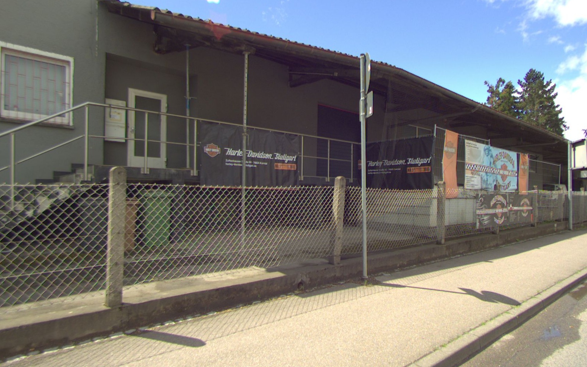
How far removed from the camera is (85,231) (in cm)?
641

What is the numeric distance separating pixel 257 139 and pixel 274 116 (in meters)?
2.65

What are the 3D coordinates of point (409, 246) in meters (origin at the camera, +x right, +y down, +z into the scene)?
(2.48, 1.29, 7.70)

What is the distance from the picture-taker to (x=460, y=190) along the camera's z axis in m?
10.2

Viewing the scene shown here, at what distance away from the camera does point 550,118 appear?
61405 mm

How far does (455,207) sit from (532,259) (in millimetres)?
2874

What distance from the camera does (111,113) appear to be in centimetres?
870

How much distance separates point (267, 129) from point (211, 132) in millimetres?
1498

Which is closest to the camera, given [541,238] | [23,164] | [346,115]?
[23,164]

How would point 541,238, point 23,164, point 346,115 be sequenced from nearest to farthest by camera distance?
point 23,164 < point 541,238 < point 346,115

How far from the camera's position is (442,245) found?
7325 mm

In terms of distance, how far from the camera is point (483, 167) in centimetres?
1114

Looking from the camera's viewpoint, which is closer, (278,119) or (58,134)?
(58,134)

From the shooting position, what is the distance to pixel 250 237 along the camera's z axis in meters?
8.40

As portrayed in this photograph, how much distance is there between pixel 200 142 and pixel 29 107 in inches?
135

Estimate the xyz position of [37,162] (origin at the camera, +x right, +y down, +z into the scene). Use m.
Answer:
(-5.07, -0.40, 7.47)

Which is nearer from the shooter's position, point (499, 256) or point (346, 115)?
point (499, 256)

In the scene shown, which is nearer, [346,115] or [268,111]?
[268,111]

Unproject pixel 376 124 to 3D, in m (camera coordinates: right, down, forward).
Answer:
(3.29, -2.24, 14.42)

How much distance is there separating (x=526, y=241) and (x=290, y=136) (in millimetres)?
6972

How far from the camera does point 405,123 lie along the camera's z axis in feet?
46.8

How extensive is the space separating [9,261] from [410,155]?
8.67 metres

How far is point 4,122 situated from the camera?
282 inches
